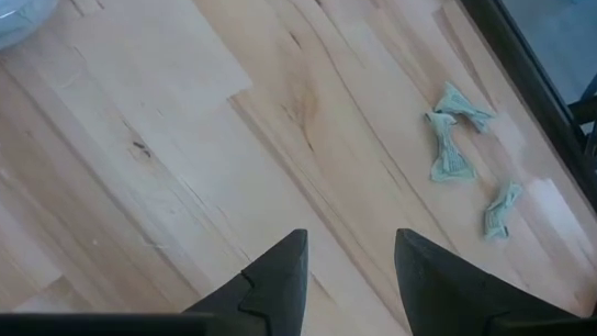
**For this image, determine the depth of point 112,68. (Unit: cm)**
~18.4 cm.

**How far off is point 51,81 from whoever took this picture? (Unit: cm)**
~17.2 cm.

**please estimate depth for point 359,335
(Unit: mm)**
~202 mm.

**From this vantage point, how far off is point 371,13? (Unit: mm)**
~267 mm.

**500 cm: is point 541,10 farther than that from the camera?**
No.

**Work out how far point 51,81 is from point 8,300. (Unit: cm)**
~9.6 cm.

